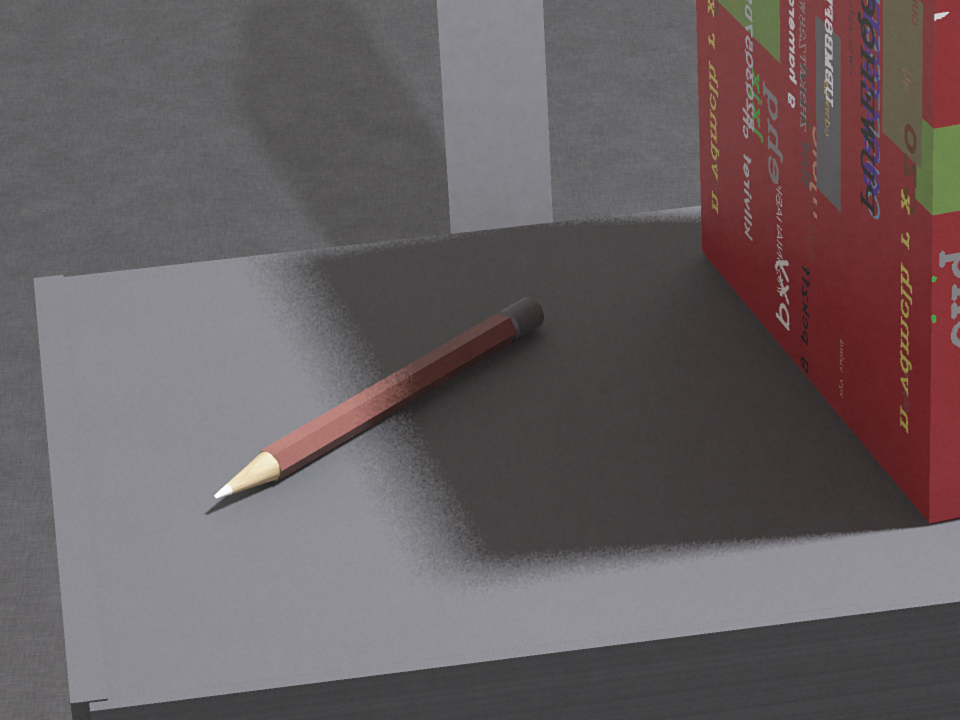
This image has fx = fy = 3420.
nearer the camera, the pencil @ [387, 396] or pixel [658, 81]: the pencil @ [387, 396]
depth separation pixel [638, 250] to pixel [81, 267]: 3.33 meters
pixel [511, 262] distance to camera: 0.94 meters
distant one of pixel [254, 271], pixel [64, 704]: pixel [64, 704]
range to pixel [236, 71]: 4.81 meters
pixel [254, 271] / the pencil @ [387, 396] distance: 0.10 meters
